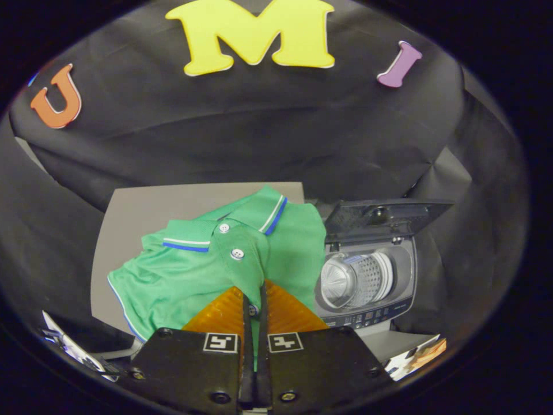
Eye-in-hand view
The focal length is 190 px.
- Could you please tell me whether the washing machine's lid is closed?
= No, it's open.
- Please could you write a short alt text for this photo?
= A gripper holds part of a green polo shirt on a grey table beside a small washing machine, with colourful letters on the black backdrop behind.
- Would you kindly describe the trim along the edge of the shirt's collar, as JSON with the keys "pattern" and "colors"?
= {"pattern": "stripes", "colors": ["white", "blue"]}
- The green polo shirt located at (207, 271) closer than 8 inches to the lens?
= yes
